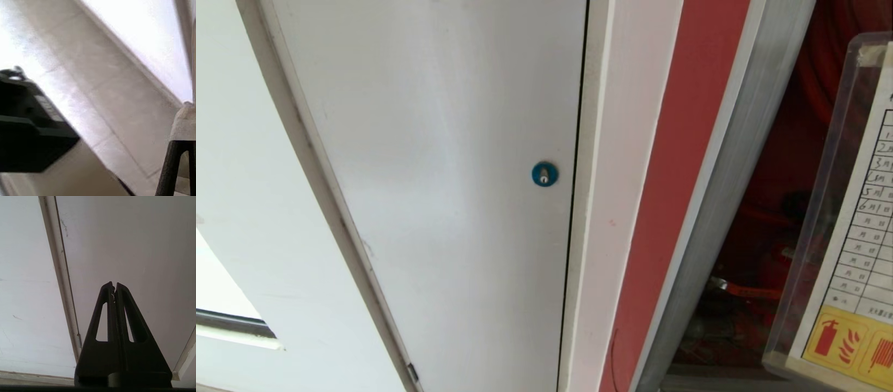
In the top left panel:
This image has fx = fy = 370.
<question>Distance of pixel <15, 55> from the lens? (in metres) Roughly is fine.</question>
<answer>2.4 meters from the camera.</answer>
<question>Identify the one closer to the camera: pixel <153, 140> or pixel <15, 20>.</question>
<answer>Pixel <153, 140> is nearer the lens.</answer>
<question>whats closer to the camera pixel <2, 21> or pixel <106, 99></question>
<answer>Pretty sure it's pixel <106, 99>.</answer>
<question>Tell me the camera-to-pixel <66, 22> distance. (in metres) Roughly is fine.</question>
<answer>2.4 meters from the camera.</answer>
